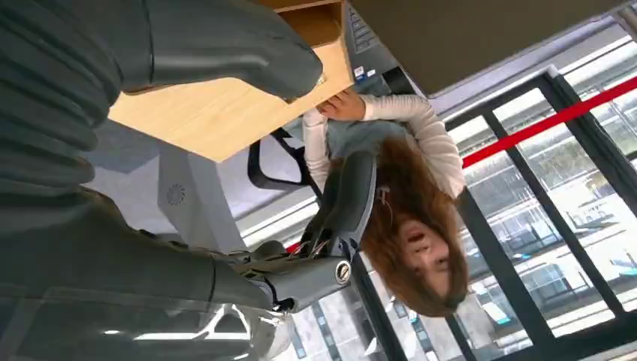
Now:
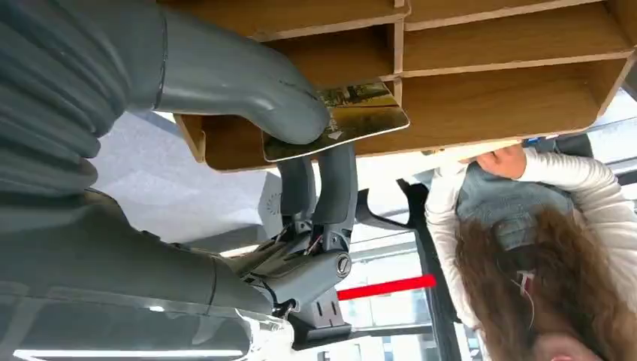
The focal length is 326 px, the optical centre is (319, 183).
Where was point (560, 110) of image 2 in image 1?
[322, 33]
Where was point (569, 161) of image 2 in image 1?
[396, 99]
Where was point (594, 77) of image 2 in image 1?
[335, 13]
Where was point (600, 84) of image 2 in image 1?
[338, 17]
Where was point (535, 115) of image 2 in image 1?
[310, 36]
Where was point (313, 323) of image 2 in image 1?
hidden
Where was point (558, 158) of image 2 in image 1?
[389, 98]
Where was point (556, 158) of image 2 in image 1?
[387, 98]
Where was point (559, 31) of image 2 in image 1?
out of view
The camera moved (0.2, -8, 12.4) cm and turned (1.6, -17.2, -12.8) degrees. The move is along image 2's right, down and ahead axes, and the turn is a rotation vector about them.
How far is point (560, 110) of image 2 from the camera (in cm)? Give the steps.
In image 1: (322, 33)
Lens distortion: small
Corrected for the turn = (322, 33) rotated by (-1.6, 17.2, 12.8) degrees = (457, 50)
Disparity in x = 457 - 560 = -103 px
Pixels from centre = 457 - 319 = 138 px
Depth = (focal length * move right - pixels from centre * move ahead) / disparity = (326 * 0.2 - 138 * 12.4) / (-103) = (65.2 - 1711.2) / (-103) = -1646 / (-103) = 16.0 cm
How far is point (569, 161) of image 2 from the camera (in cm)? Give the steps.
In image 1: (396, 99)
Lens distortion: small
Corrected for the turn = (396, 99) rotated by (-1.6, 17.2, 12.8) degrees = (528, 131)
Disparity in x = 528 - 569 = -41 px
Pixels from centre = 528 - 319 = 209 px
Depth = (focal length * move right - pixels from centre * move ahead) / disparity = (326 * 0.2 - 209 * 12.4) / (-41) = (65.2 - 2591.6) / (-41) = -2526.4 / (-41) = 61.6 cm
